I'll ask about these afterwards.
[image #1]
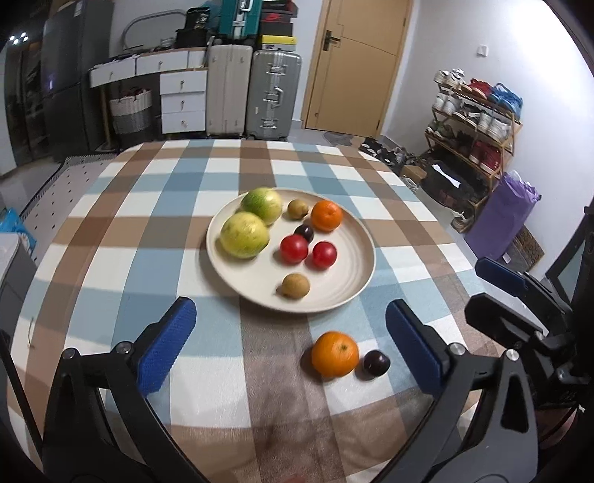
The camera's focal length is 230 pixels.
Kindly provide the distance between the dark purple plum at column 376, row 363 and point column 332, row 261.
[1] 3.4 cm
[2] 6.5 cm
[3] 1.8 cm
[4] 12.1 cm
4

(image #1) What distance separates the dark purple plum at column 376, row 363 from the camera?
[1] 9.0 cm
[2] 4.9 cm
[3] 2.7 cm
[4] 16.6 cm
4

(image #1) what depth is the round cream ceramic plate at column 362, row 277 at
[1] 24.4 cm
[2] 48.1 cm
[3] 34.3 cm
1

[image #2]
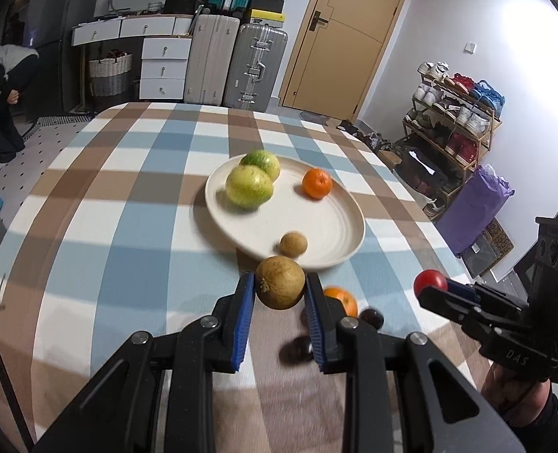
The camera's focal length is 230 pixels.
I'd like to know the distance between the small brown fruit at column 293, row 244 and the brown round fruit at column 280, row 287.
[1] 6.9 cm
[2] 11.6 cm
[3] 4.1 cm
2

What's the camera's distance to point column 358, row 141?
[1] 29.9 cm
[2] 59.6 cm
2

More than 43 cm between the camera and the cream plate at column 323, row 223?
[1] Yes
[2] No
2

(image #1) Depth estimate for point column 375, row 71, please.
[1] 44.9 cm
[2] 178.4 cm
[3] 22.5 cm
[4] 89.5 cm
2

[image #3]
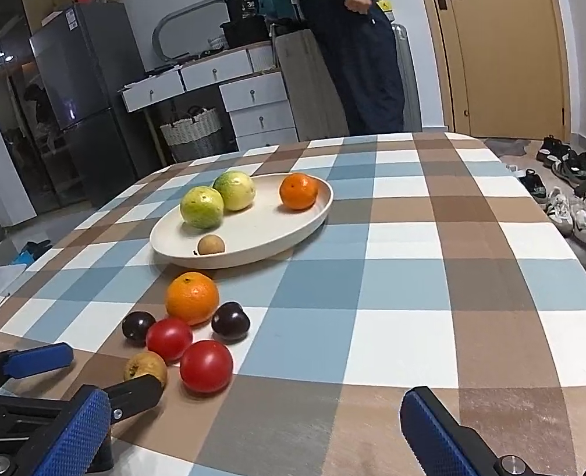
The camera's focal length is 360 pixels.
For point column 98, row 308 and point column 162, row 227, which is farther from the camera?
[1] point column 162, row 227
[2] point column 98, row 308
1

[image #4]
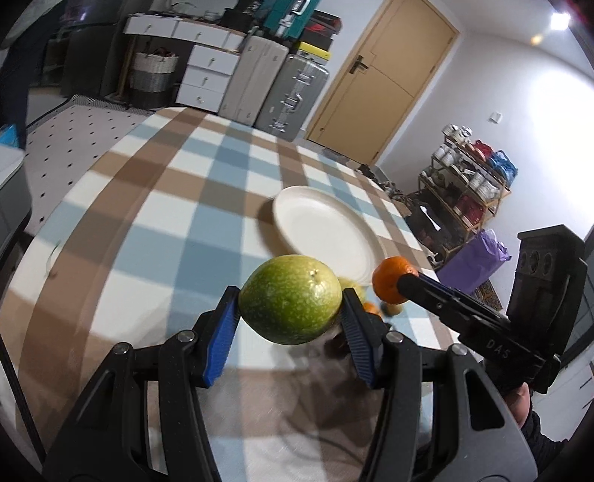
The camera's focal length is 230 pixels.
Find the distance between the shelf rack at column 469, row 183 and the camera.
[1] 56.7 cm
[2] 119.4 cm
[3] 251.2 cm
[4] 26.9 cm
2

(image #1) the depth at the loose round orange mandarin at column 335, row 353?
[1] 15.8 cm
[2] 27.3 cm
1

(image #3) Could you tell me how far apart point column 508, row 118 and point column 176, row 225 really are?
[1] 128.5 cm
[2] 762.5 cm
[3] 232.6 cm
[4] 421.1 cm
3

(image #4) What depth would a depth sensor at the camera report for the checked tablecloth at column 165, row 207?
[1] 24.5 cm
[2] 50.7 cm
1

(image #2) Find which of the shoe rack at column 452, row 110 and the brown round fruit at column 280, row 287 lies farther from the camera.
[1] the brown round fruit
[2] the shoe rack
2

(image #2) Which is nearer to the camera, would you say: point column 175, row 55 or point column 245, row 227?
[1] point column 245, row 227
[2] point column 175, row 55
1

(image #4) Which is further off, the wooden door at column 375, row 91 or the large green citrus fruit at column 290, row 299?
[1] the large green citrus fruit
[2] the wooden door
2

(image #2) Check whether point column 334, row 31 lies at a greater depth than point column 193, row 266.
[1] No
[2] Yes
2

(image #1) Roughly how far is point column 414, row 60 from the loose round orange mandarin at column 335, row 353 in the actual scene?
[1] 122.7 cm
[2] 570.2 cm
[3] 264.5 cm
3

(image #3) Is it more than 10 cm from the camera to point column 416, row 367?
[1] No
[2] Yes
2

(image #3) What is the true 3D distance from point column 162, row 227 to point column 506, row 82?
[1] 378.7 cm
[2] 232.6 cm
2

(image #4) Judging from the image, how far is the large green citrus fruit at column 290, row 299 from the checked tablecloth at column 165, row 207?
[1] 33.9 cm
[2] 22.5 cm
2

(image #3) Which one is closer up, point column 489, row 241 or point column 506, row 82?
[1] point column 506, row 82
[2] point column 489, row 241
2

